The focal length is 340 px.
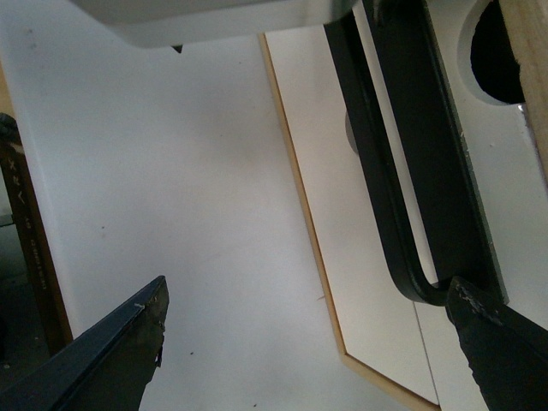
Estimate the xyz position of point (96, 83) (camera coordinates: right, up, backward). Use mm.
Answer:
(-134, 95, -254)

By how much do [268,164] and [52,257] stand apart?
0.175 metres

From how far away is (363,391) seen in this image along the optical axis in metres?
0.296

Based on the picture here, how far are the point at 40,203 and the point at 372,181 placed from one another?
22.7 centimetres

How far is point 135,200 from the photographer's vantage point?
25.4 cm

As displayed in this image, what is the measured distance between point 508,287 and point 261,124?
0.218 metres

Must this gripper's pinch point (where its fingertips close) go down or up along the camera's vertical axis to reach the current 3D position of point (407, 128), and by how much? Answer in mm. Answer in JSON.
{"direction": "up", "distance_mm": 56}

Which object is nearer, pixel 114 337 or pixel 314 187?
pixel 114 337

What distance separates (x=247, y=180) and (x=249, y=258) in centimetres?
6.4

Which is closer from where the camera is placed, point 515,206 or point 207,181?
point 515,206

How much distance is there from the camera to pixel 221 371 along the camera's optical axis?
26.1 cm

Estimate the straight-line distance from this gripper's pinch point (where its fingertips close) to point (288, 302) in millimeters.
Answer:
191

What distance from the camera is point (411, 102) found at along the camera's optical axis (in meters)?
0.137

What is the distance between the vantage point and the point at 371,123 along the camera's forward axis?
13.1cm

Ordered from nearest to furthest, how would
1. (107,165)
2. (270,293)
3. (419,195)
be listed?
(419,195) < (107,165) < (270,293)

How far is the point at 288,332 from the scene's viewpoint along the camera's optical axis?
0.922 feet

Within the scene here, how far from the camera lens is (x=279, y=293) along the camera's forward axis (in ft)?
0.925

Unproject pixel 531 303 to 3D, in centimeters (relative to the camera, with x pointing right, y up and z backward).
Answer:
(9.4, -3.4, -12.3)

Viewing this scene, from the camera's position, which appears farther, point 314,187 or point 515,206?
point 314,187

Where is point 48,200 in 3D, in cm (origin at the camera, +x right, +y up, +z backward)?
(-15.8, 0.6, -23.7)

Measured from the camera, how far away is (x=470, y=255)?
0.438ft

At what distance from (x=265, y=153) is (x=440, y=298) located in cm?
19.3

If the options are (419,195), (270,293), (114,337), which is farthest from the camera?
(270,293)

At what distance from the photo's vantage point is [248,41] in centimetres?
29.6

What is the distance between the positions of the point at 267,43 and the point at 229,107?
6.3 cm

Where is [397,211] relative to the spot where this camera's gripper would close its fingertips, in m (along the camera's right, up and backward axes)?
(0.039, 0.022, -0.030)

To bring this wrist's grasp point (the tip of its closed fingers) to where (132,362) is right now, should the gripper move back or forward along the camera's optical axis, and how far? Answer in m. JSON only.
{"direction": "back", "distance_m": 0.020}
